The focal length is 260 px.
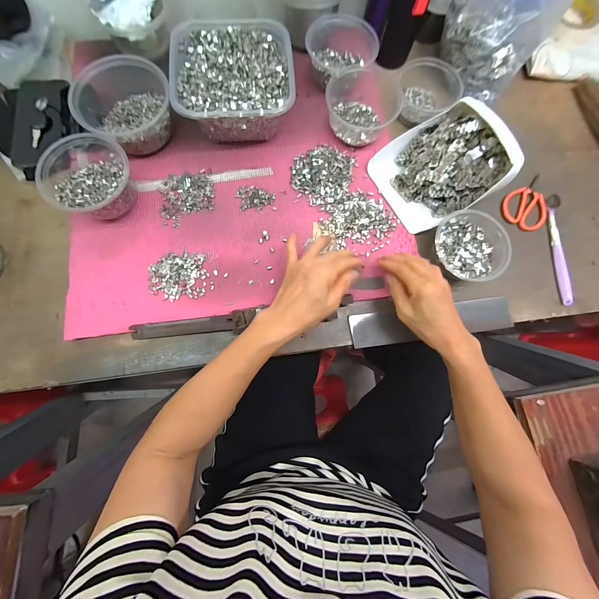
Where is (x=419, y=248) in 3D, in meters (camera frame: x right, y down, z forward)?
(0.184, -0.078, 0.396)

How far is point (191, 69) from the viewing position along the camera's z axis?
38.2 cm

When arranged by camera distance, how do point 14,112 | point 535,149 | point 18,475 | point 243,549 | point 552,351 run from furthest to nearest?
1. point 18,475
2. point 552,351
3. point 535,149
4. point 14,112
5. point 243,549

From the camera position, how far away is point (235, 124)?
1.223 ft

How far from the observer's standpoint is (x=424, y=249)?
0.40m

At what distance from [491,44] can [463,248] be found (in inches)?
12.84

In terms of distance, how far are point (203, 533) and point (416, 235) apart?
0.44 meters

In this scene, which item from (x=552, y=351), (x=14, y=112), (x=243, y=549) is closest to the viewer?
(x=243, y=549)

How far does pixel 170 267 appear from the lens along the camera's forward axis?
373 mm

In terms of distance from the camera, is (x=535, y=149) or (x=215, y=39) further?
(x=535, y=149)

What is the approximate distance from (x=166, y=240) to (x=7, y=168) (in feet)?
0.91

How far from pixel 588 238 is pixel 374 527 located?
54.3 cm

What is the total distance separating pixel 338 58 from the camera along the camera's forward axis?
1.481 feet

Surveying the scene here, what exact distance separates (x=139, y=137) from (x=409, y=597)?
0.58m

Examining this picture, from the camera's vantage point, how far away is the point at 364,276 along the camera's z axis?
388mm

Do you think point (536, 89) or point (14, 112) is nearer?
point (14, 112)

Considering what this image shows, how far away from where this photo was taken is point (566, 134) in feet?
1.53

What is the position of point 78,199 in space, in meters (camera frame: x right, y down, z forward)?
(-0.288, -0.130, 0.337)

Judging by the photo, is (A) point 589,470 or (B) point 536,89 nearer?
(A) point 589,470

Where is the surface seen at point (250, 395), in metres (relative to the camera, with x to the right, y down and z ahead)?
(-0.100, 0.197, 0.529)

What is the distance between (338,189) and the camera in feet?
1.34

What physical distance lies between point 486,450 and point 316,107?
55.6 centimetres

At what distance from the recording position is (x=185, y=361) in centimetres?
36.1
